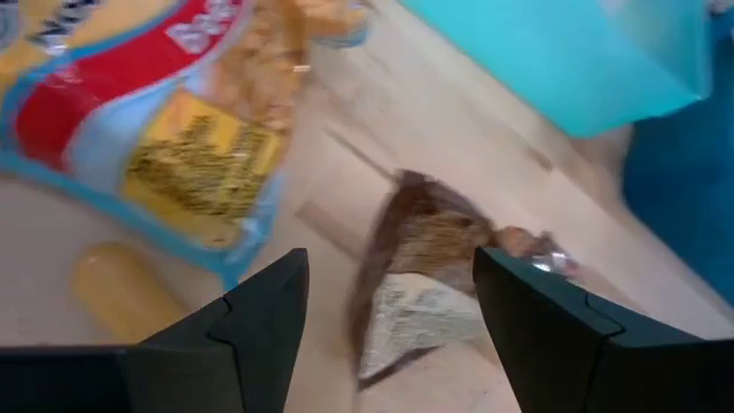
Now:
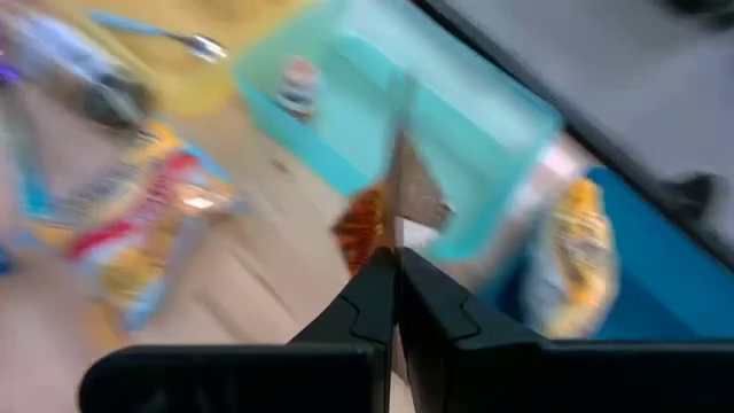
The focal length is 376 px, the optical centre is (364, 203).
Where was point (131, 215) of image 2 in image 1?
[175, 15]
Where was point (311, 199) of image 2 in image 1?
[418, 47]
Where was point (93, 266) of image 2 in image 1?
[112, 135]
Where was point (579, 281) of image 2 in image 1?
out of view
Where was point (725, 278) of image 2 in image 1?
out of view
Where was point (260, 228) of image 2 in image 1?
[363, 90]
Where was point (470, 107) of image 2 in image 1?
out of view
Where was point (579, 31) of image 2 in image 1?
out of view
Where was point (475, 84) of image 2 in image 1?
out of view
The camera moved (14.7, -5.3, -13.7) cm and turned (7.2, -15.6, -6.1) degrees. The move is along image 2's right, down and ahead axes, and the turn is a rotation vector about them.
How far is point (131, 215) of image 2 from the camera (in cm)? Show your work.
In image 1: (175, 15)
Lens distortion: small
With the camera's turn undone = (175, 15) rotated by (-7.2, 15.6, 6.1) degrees = (312, 72)
Shift in x = 312 - 131 = 181 px
Pixels from centre = 312 - 364 = -52 px
Depth = (focal length * move right - pixels from centre * move ahead) / shift = (376 * 14.7 - (-52) * (-13.7)) / 181 = (5527.2 - 712.4) / 181 = 4814.8 / 181 = 26.6 cm
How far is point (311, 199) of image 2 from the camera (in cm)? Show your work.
In image 1: (418, 47)
Lens distortion: small
With the camera's turn undone = (418, 47) rotated by (-7.2, 15.6, 6.1) degrees = (540, 102)
Shift in x = 540 - 311 = 229 px
Pixels from centre = 540 - 364 = 176 px
Depth = (focal length * move right - pixels from centre * move ahead) / shift = (376 * 14.7 - 176 * (-13.7)) / 229 = (5527.2 - (-2411.2)) / 229 = 7938.4 / 229 = 34.7 cm
